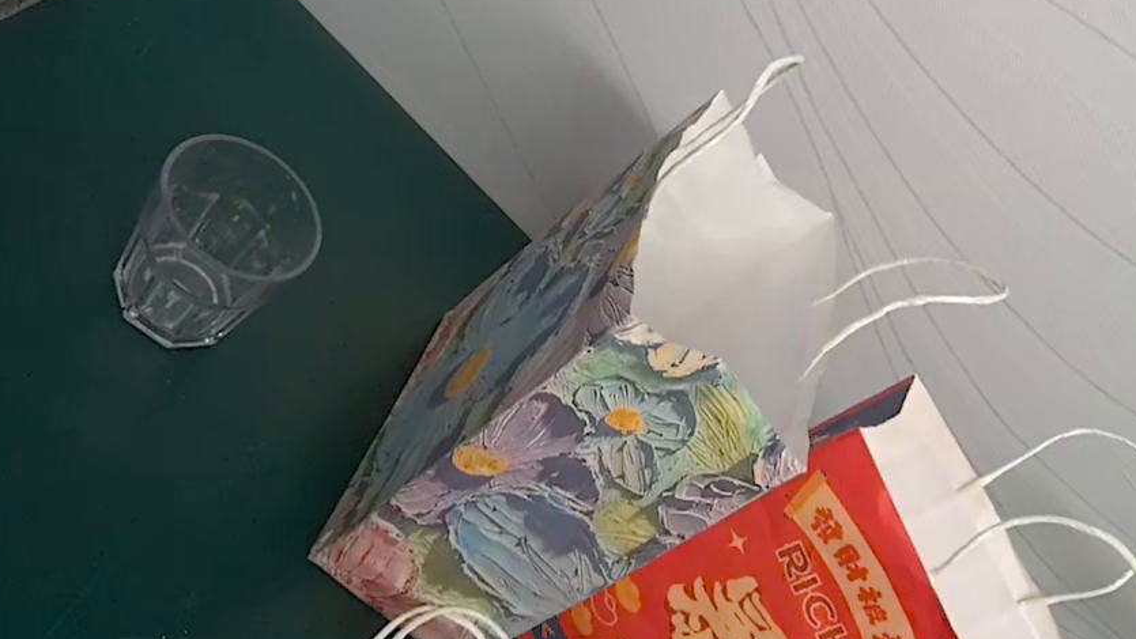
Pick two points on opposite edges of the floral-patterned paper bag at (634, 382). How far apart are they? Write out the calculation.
Real size: about 32.7 cm
Edges: (365, 600), (833, 222)
Apparent size = sqrt((833 - 365)^2 + (600 - 222)^2) = 602 px
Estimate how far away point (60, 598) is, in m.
0.409
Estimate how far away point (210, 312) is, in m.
0.486
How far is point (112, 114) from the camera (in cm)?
54.7
